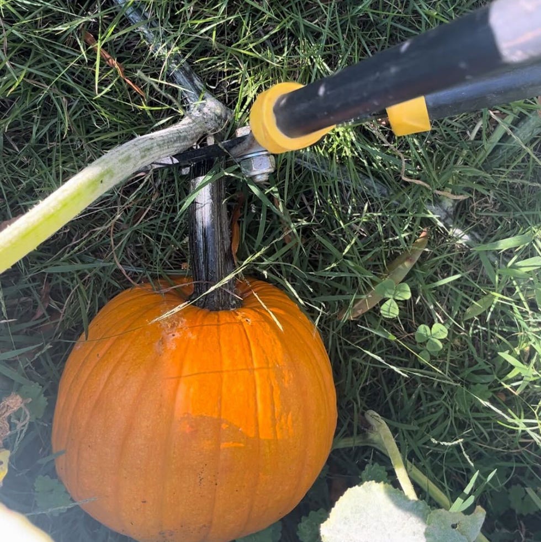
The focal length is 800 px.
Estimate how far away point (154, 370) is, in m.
0.458
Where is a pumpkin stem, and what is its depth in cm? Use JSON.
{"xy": [211, 247], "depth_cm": 49.1}
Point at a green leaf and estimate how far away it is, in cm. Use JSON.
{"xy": [507, 243], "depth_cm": 53.8}
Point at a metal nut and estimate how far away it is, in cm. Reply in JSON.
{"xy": [258, 165], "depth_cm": 49.1}
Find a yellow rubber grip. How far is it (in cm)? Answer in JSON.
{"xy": [270, 126], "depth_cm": 38.8}
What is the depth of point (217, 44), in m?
0.510
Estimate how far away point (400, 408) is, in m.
0.597
